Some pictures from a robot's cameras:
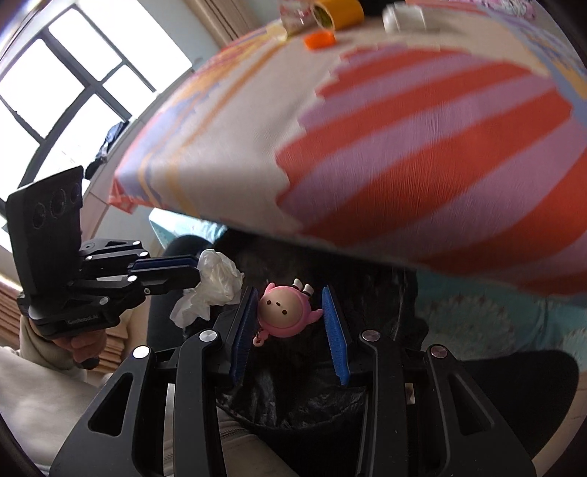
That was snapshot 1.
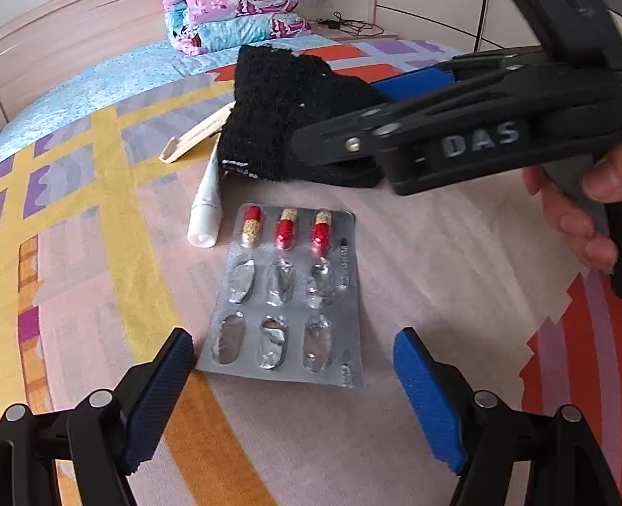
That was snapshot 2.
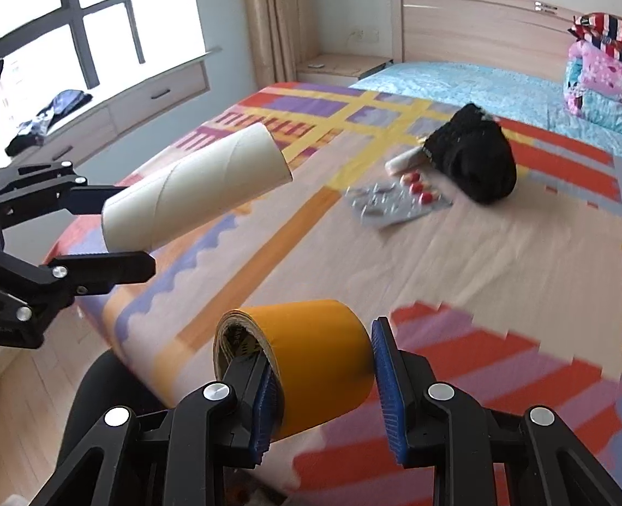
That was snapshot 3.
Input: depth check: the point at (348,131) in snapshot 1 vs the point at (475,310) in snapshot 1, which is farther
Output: point at (475,310) in snapshot 1
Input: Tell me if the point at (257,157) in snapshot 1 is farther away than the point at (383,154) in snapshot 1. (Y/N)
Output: Y
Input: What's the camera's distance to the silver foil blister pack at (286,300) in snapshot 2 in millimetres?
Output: 135
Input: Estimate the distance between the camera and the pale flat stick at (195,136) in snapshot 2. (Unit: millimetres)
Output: 181
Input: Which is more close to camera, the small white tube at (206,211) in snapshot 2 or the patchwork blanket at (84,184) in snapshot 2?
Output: small white tube
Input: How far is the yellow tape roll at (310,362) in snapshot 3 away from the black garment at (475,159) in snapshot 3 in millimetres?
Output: 245
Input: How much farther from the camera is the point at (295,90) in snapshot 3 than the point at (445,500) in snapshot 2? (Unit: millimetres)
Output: 465
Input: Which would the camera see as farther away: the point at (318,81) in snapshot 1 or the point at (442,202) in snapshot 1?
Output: point at (318,81) in snapshot 1
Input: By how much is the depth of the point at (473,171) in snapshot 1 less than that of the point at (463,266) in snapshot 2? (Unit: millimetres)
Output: 86
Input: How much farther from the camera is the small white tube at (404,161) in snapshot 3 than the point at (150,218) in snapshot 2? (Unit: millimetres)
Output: 162
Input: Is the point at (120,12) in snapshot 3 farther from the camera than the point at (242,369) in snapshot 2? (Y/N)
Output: Y
